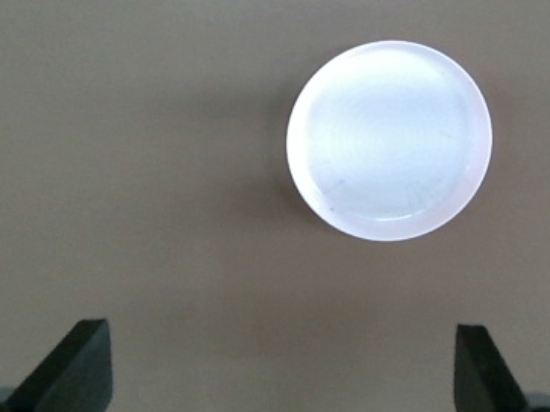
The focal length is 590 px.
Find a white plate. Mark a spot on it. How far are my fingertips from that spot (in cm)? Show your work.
Where the fingertips would meet: at (287, 338), depth ~ 16.4 cm
White plate: at (388, 138), depth ~ 54.3 cm
Forward = object depth - fingertip depth = 54.3 - 16.4 = 37.9 cm
Right of the fingertips ~ 6.8 cm
Down from the fingertips ~ -4.8 cm
Total distance = sqrt(forward**2 + right**2 + down**2) = sqrt(37.9**2 + 6.8**2 + (-4.8)**2) = 38.8 cm
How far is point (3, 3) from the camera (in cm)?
50.9
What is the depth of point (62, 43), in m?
0.518
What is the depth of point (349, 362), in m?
0.594
